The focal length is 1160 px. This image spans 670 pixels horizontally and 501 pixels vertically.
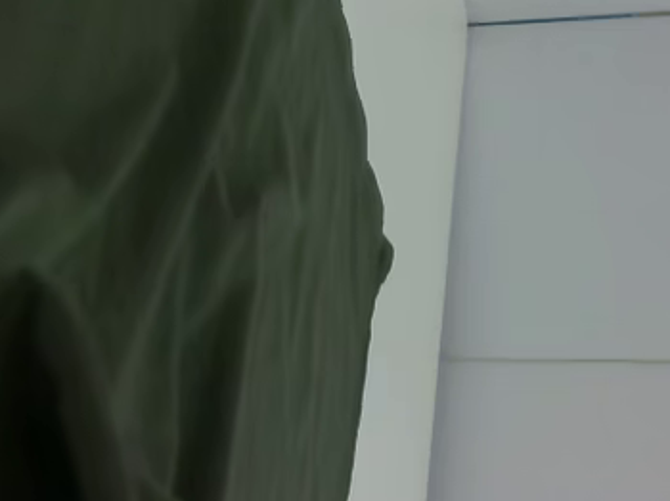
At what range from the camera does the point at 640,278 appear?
105.3 centimetres

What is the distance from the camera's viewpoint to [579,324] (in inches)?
41.01

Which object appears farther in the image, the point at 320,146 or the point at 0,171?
the point at 320,146

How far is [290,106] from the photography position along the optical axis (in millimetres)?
504

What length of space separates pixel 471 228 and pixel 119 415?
32.53 inches

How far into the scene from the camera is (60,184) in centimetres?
28.1

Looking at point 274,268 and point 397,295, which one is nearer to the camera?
point 274,268

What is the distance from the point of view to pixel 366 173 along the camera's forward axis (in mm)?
667

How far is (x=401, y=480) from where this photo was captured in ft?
2.683

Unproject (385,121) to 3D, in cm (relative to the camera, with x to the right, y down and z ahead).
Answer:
(3.3, -8.3, 75.2)

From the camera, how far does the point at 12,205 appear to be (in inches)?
10.23

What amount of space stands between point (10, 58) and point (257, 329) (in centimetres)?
16.9

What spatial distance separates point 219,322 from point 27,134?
0.131 metres

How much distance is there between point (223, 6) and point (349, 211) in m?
0.247

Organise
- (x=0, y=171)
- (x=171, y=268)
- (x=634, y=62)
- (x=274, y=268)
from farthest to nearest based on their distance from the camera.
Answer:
(x=634, y=62) > (x=274, y=268) > (x=171, y=268) > (x=0, y=171)

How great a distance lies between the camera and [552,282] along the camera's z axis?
1069 millimetres

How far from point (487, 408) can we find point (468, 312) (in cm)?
9.8

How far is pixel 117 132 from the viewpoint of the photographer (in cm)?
31.7

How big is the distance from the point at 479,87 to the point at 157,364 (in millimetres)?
903

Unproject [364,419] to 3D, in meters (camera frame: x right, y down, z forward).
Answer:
(0.017, 0.100, 0.685)

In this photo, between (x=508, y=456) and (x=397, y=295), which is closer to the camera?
(x=397, y=295)

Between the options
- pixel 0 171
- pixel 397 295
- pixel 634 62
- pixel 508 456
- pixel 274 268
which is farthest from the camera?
pixel 634 62

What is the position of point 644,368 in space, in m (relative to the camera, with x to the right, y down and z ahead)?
(0.264, 0.101, 1.007)
